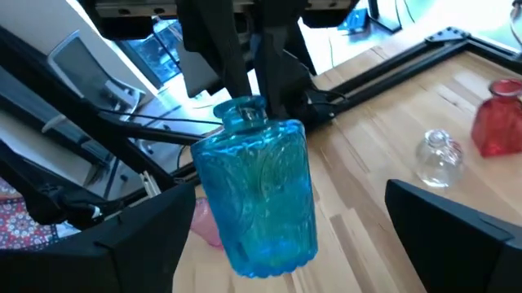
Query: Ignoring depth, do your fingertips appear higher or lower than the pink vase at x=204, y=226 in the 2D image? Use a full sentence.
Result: The fingertips are higher in the 2D image.
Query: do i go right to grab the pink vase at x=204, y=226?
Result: no
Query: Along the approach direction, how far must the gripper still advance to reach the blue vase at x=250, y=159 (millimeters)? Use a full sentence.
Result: To be level with the blue vase at x=250, y=159, the gripper must still advance 24 millimeters.
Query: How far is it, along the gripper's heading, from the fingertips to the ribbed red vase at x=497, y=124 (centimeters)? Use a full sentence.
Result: The remaining forward travel before the fingers are even with the ribbed red vase at x=497, y=124 is 25.4 centimeters.
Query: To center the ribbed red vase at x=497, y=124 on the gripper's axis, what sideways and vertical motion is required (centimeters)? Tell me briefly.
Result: It's 30.9 centimeters to the right and 4.5 centimeters down.
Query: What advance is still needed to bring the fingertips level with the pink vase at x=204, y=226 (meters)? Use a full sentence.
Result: In the gripper's forward direction, the gap from the tips to the pink vase at x=204, y=226 measures 0.280 meters.
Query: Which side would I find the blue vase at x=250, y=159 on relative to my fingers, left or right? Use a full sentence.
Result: Horizontally, the blue vase at x=250, y=159 is offset from the gripper to the left.
